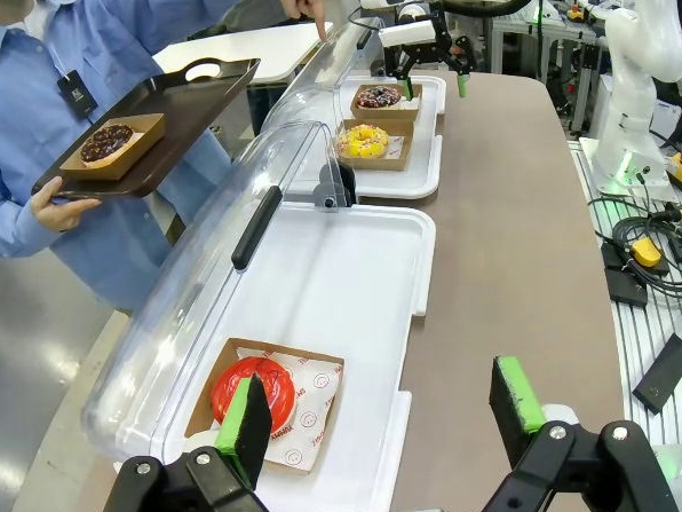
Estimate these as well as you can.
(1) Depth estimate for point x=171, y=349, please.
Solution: Looking through the camera, point x=171, y=349 is about 12.2 inches away.
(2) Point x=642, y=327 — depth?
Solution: The camera is separated from point x=642, y=327 by 23.0 inches.
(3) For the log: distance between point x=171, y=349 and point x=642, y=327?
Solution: The distance from point x=171, y=349 to point x=642, y=327 is 28.4 inches.
